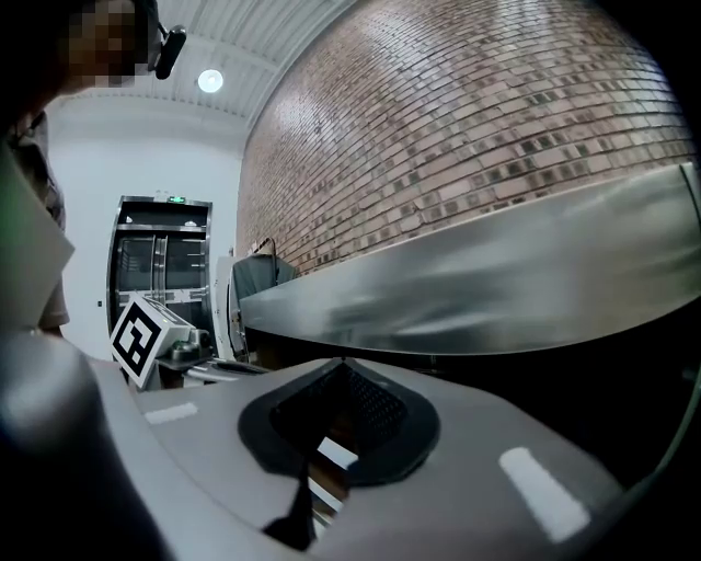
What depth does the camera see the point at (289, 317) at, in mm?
~223 millimetres.
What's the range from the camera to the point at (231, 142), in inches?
~120.2 inches.
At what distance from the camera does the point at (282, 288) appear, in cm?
~23.9 centimetres.
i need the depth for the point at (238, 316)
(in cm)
~49.6 centimetres.
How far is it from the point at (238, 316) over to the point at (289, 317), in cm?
~40.3 centimetres.
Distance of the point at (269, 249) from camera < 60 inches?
Yes.
